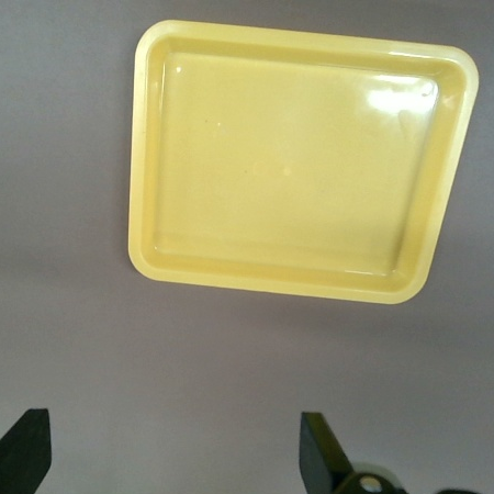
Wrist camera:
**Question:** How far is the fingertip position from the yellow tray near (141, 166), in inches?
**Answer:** roughly 13.1 in

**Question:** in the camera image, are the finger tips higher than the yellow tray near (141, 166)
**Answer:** no

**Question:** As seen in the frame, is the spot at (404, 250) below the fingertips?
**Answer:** no

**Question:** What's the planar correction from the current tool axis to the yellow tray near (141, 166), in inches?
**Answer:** left: 2.2 in and up: 5.1 in

